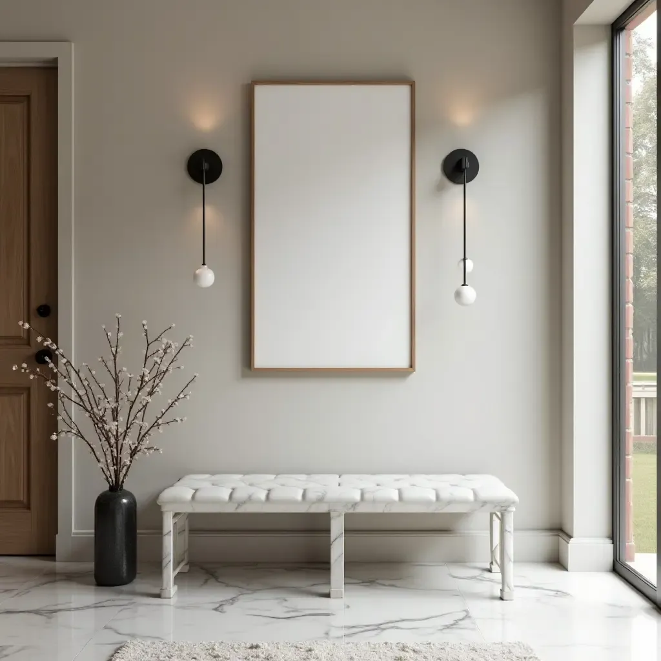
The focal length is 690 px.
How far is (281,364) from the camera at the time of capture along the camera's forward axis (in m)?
2.94

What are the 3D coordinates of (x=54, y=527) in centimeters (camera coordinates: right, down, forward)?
(-122, 87, 302)

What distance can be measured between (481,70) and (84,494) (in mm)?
2501

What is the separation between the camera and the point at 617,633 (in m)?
2.22

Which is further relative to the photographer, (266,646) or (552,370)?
(552,370)

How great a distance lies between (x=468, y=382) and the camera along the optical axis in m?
2.96

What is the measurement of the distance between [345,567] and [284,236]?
1.42 metres

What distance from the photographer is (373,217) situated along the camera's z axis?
2.93 metres

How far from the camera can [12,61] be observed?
297cm

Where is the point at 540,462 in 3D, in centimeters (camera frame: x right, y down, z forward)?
(91, 57, 296)

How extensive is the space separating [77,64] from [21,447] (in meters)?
1.68

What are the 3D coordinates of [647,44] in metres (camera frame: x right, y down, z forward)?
(1.20, -1.09, 2.61)

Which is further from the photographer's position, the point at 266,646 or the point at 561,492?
the point at 561,492

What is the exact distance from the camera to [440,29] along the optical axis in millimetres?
2943

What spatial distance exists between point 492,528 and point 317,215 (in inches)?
59.1

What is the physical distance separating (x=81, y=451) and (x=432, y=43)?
231cm

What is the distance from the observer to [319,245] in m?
2.93

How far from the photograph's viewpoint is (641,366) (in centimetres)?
261

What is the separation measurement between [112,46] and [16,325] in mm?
1278

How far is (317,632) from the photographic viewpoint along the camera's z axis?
87.0 inches
